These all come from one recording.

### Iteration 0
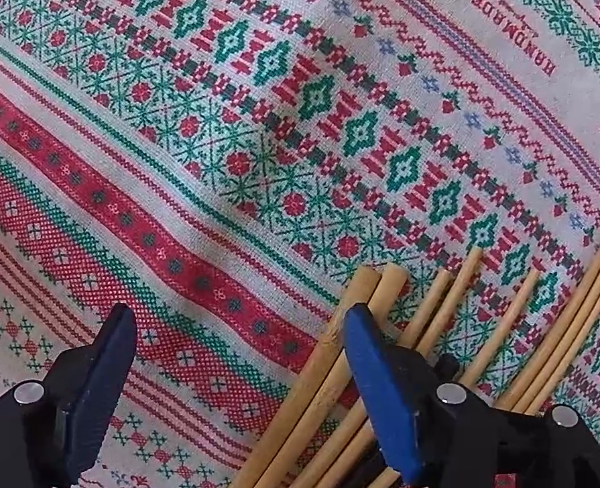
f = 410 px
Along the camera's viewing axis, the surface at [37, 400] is 6.7 centimetres out.
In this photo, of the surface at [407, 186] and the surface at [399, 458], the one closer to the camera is the surface at [399, 458].
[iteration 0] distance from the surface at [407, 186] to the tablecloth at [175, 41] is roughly 9.0 centimetres

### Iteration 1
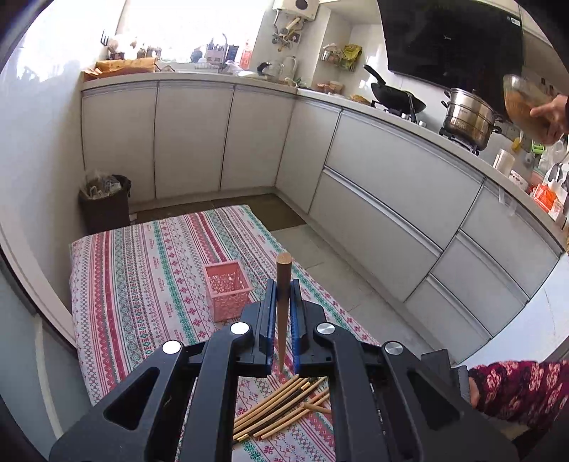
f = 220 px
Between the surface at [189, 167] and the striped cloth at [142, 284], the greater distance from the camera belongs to the surface at [189, 167].
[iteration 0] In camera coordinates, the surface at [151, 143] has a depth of 12.5 centimetres.
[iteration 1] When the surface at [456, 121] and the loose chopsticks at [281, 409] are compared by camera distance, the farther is the surface at [456, 121].
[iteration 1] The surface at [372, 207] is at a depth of 91.3 centimetres.
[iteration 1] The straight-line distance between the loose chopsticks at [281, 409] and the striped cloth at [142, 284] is 38.5 centimetres.
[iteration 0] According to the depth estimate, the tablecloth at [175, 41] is 12.1 centimetres from the camera.
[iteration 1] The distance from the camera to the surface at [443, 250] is 66.5 centimetres.
